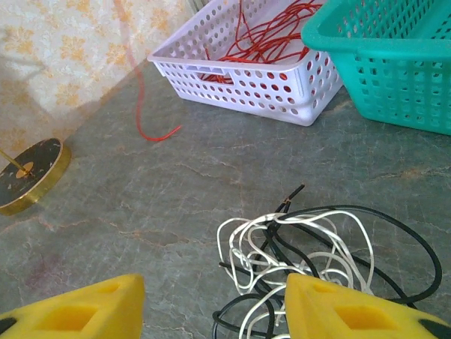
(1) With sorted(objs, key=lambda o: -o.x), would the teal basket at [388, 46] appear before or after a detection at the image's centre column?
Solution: before
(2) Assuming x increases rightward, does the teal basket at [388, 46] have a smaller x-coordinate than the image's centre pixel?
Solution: no
